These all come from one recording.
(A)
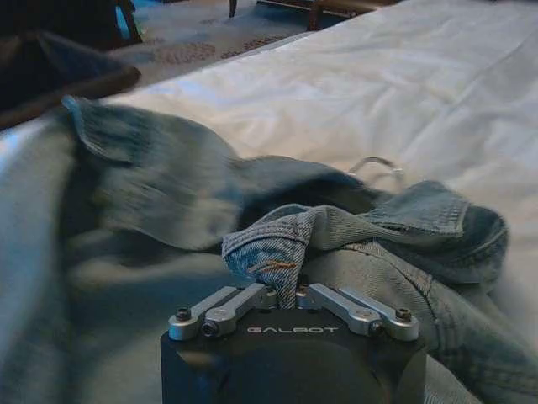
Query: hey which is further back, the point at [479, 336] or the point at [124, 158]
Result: The point at [124, 158].
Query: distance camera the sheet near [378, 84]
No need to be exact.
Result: Approx. 58cm.
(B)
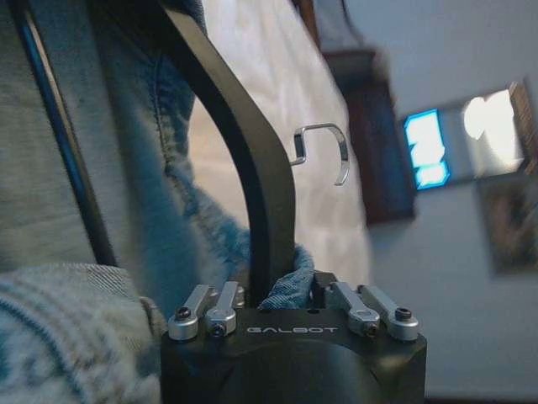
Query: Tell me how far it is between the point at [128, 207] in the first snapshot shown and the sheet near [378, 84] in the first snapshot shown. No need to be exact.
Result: Approx. 49cm.
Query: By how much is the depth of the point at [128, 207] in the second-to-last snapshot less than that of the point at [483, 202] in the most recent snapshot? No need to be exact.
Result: 231cm.
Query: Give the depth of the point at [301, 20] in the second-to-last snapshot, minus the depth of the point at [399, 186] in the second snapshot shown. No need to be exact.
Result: 74cm.
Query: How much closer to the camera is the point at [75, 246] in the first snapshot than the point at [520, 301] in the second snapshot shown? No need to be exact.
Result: 222cm.
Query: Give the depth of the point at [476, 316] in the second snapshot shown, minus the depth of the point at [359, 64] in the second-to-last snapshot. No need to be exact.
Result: 193cm.
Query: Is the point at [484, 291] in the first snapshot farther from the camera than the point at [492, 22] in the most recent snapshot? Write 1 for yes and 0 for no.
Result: 0
